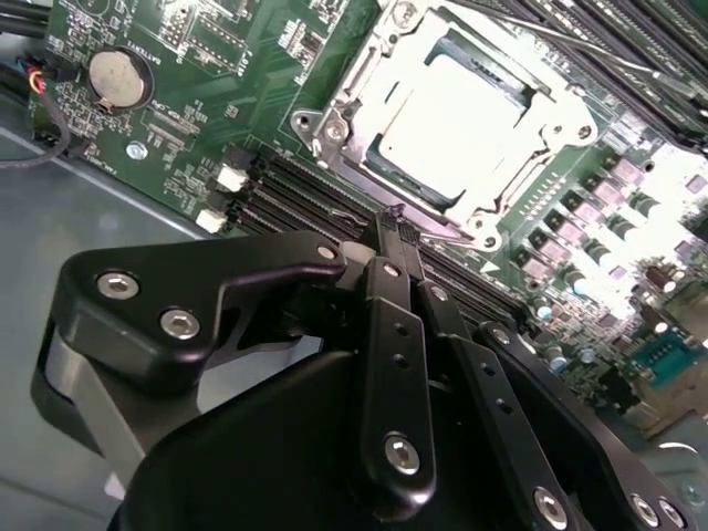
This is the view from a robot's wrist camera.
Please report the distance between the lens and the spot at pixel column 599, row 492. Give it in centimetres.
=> 8.2 cm.
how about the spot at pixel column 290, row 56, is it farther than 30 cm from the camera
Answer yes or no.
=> No.
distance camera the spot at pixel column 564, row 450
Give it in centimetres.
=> 9.3 cm.
